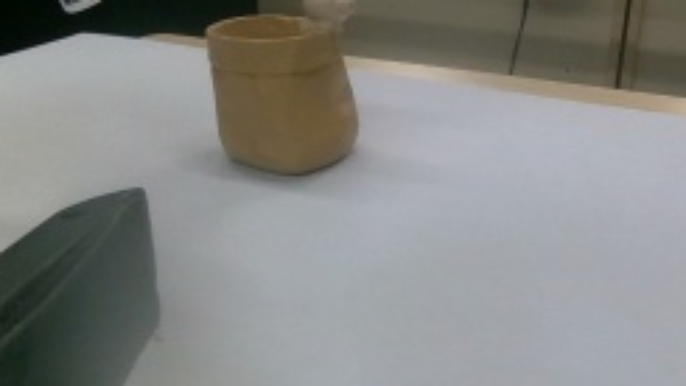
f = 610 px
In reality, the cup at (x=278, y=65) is 0.075 meters wide.
